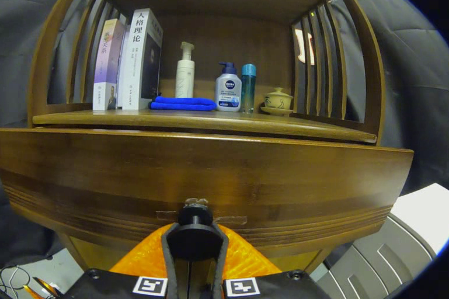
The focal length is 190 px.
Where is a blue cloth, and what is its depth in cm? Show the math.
Pixel: (191, 104)
Edges: (150, 102), (215, 105)
Size in the image = √((215 - 150)² + (105 - 102)²) = 65 px
Actual size ≈ 13.1 cm
Depth = focal length · actual size / size in the image = 190 · 13.1 / 65 = 38.3 cm
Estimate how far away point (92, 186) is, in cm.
15.2
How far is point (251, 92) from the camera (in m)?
0.420
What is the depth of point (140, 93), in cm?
33.6
